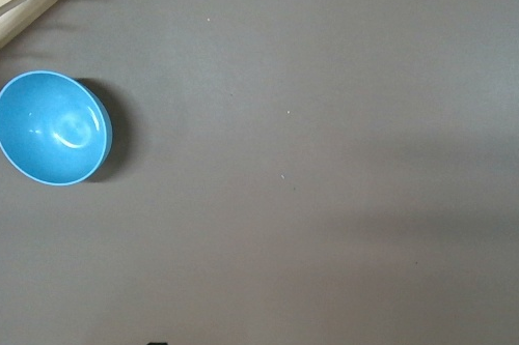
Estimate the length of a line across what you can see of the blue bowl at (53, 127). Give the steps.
Real size ≈ 13.1 cm
Edge pixels: (21, 172), (80, 84)
Apparent size = √((80 − 21)² + (172 − 84)²) = 106 px
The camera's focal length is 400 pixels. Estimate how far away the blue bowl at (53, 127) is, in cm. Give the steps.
Depth = focal length × real size ÷ apparent size = 400 × 13.1 ÷ 106 = 49.4 cm
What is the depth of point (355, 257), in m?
0.57
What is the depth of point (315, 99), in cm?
52.0
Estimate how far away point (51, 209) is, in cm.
55.2
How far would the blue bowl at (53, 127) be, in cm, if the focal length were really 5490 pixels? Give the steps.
Depth = focal length × real size ÷ apparent size = 5490 × 13.1 ÷ 106 = 678.5 cm
